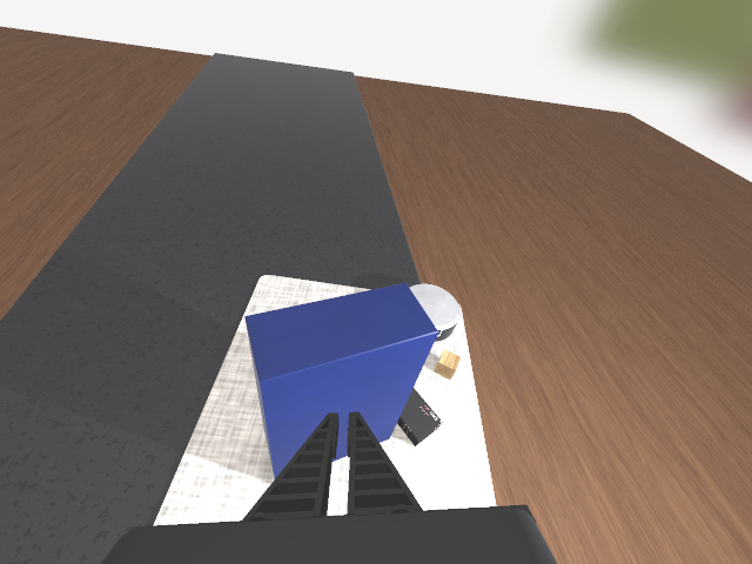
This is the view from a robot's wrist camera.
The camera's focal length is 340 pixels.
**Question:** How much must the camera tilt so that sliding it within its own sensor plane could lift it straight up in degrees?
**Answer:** 44

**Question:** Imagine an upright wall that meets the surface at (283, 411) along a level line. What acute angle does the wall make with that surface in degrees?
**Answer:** 0

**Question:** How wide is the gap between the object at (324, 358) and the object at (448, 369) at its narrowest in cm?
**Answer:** 9.0

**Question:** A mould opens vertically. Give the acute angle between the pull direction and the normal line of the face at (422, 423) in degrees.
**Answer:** 0

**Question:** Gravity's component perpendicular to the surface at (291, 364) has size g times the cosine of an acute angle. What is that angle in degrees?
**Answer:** 0

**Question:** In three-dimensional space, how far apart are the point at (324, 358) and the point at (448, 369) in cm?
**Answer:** 25.3

